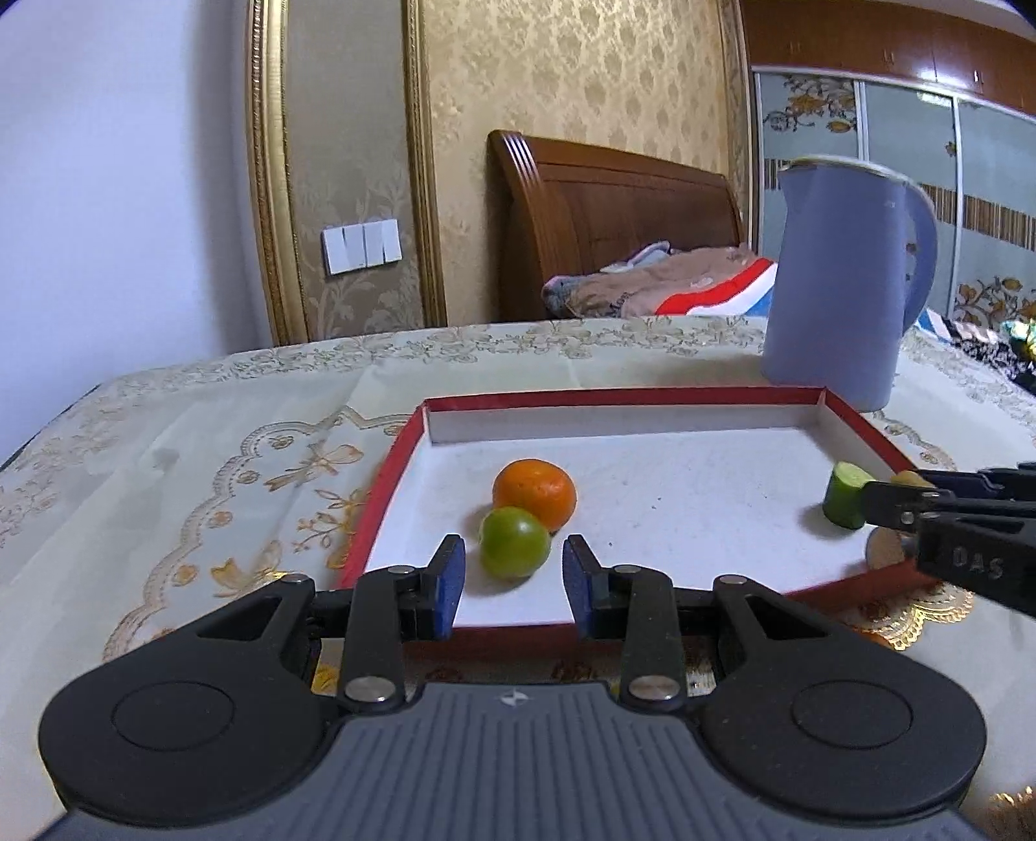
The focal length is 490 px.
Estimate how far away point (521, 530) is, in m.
0.216
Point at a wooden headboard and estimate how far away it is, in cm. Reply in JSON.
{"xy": [584, 206], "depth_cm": 130.4}
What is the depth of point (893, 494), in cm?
14.8
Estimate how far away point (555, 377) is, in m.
0.451
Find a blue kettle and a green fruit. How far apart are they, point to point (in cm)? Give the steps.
Blue kettle: at (843, 308), depth ≈ 35.2 cm
Green fruit: at (512, 538), depth ≈ 21.5 cm
Offset across the image ≈ 33.6 cm
Depth offset = 35.2 - 21.5 = 13.7 cm
Total distance = √(offset across the image² + depth offset²) = √(33.6² + 13.7²) = 36.3 cm
